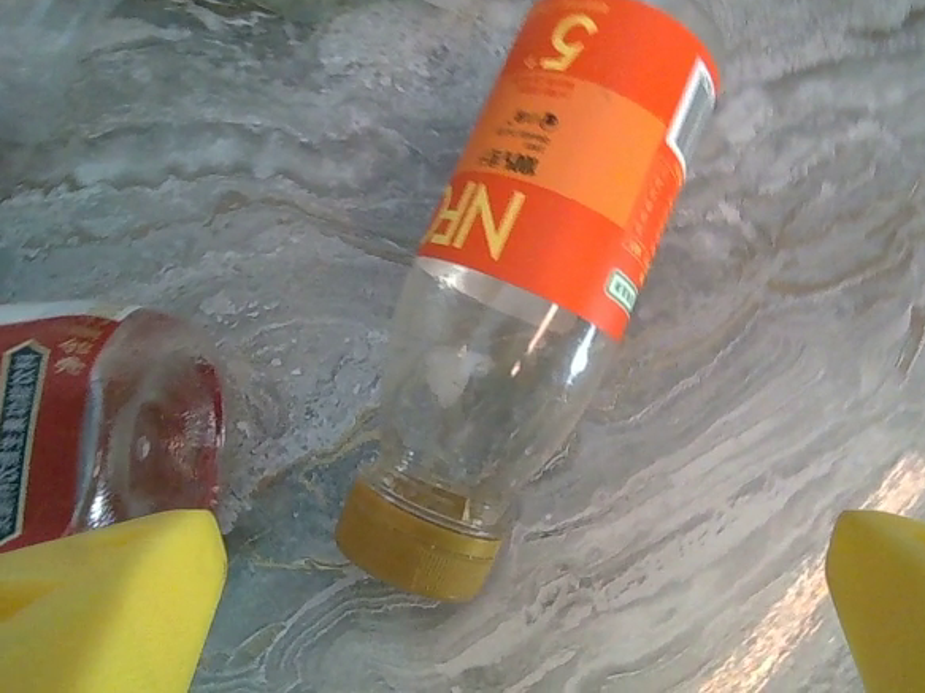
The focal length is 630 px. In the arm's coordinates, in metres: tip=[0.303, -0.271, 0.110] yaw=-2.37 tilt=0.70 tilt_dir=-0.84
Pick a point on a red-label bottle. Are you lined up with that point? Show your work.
Red-label bottle: at (65, 424)
Where the gripper would land if lowered vertically: (512, 513)
Error right in the picture ≈ -0.088 m
Error up in the picture ≈ 0.020 m
Picture right, in the arm's axes = (cos(yaw), sin(yaw)) = (cos(-2.37), sin(-2.37)) = (-0.717, -0.697)
Picture up, in the arm's axes = (-sin(yaw), cos(yaw)) = (0.697, -0.717)
Move = error right * picture right + error up * picture up = -0.088 * (-0.717, -0.697) + 0.020 * (0.697, -0.717) = (0.077, 0.047) m
Target = tip + move = (0.303, -0.271) + (0.077, 0.047) = (0.380, -0.224) m
Distance to move = sqrt(0.077^2 + 0.047^2) = 0.090 m
Lined up (within 0.02 m)? 0.090 >= 0.02, so no
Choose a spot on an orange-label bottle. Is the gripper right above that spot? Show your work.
Orange-label bottle: at (556, 203)
Where the gripper would land if lowered vertically: (512, 513)
Error right in the picture ≈ 0.008 m
Error up in the picture ≈ 0.070 m
Picture right, in the arm's axes = (cos(yaw), sin(yaw)) = (cos(-2.37), sin(-2.37)) = (-0.717, -0.697)
Picture up, in the arm's axes = (-sin(yaw), cos(yaw)) = (0.697, -0.717)
Move = error right * picture right + error up * picture up = 0.008 * (-0.717, -0.697) + 0.070 * (0.697, -0.717) = (0.043, -0.056) m
Target = tip + move = (0.303, -0.271) + (0.043, -0.056) = (0.346, -0.327) m
Distance to move = sqrt(0.043^2 + (-0.056)^2) = 0.071 m
Lined up (within 0.02 m)? 0.071 >= 0.02, so no
